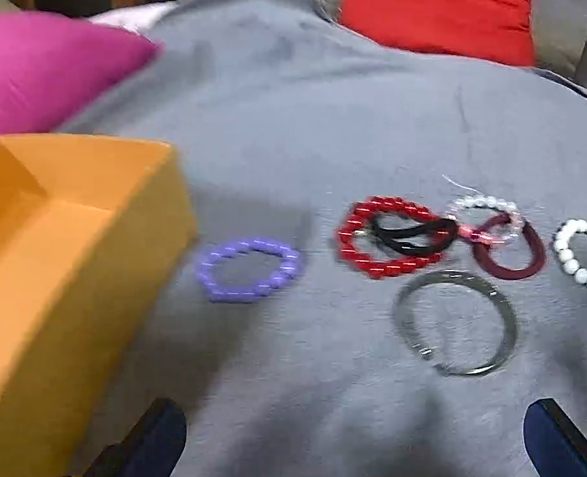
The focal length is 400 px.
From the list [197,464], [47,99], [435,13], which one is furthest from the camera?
[435,13]

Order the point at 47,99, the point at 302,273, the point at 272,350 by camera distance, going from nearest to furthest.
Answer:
the point at 272,350
the point at 302,273
the point at 47,99

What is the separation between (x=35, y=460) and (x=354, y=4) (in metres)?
0.822

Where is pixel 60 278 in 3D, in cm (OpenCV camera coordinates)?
(-14.8, 2.0, 22.2)

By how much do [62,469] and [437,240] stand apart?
23.7 centimetres

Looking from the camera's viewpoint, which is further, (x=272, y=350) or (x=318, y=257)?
(x=318, y=257)

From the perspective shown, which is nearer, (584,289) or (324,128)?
(584,289)

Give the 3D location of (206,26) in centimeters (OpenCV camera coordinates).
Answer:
(-13.2, -30.2, 50.5)

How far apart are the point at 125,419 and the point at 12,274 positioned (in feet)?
0.489

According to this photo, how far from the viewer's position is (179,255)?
22.1 centimetres

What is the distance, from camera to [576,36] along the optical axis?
2.338 feet

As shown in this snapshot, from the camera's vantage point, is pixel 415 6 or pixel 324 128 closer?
pixel 324 128

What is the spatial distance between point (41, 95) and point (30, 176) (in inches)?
4.21

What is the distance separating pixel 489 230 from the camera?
0.232 metres

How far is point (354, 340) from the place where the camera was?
0.185 metres

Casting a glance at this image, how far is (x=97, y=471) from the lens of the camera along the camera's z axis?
69 mm

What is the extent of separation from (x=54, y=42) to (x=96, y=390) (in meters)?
0.382

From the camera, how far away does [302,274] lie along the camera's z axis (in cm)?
22.0

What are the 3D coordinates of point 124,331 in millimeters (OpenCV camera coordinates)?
(-85, 43, 182)

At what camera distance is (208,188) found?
288 mm

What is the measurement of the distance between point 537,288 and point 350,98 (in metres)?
0.277

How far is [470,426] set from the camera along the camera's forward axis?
14.5cm

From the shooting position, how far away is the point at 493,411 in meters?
0.148
